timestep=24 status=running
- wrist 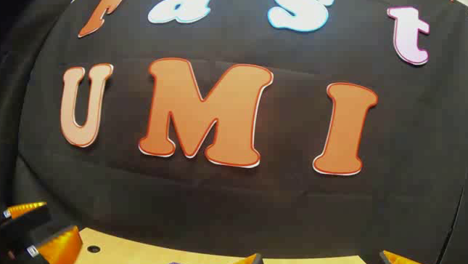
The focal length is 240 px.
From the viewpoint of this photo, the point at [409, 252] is 58.4 centimeters away.
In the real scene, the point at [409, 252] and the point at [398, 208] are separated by 24.8 centimeters, point to point.
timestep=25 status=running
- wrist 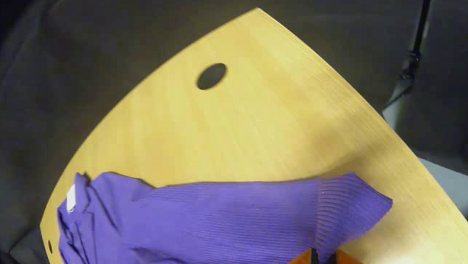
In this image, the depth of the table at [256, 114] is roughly 27.1 centimeters.
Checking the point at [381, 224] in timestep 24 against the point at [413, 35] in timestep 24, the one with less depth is the point at [413, 35] in timestep 24.
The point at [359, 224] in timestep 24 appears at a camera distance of 63.8 centimeters.
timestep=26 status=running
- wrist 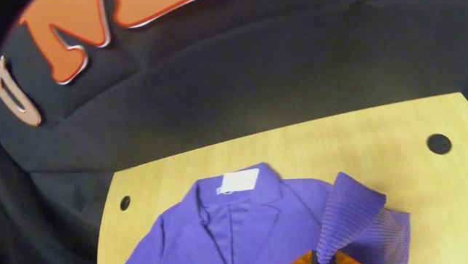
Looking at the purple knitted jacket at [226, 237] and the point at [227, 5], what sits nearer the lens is the point at [227, 5].
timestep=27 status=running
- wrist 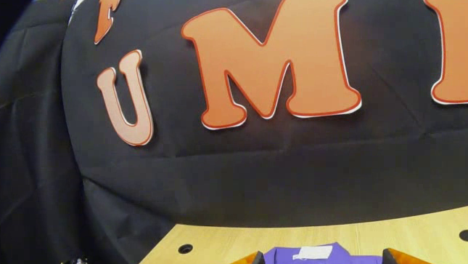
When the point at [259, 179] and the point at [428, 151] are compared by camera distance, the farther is the point at [259, 179].
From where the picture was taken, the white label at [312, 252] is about 47.3 centimeters away.
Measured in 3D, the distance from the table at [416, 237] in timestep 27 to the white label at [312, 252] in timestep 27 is 27.8 centimeters.
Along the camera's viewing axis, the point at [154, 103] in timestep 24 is 60.2 centimeters out.
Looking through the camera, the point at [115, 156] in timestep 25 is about 38.2 centimeters away.
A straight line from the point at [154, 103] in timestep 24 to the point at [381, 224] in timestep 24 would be 84.4 centimeters long.
